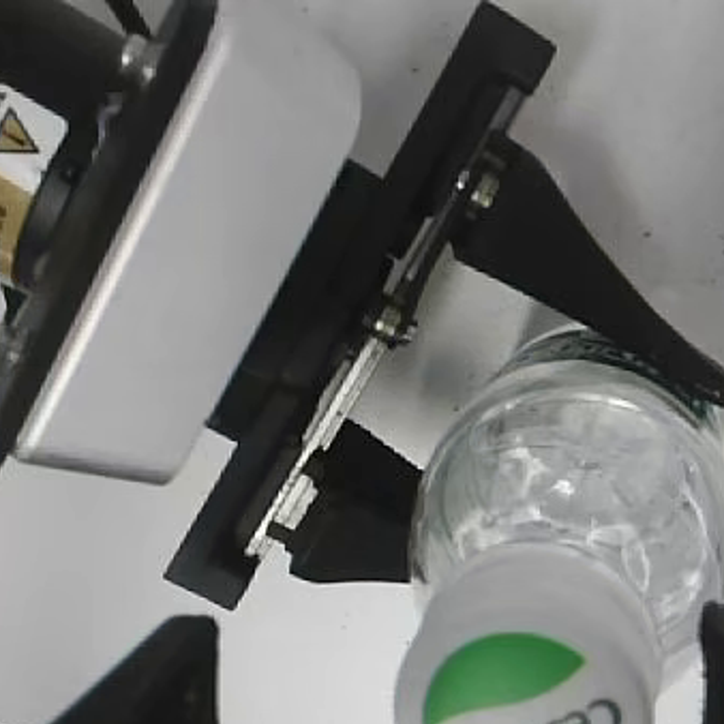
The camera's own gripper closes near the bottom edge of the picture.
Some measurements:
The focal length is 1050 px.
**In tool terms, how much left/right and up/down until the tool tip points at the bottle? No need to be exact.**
2 cm right, 0 cm up

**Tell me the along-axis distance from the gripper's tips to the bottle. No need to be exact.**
4 cm

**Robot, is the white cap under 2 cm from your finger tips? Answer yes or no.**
yes

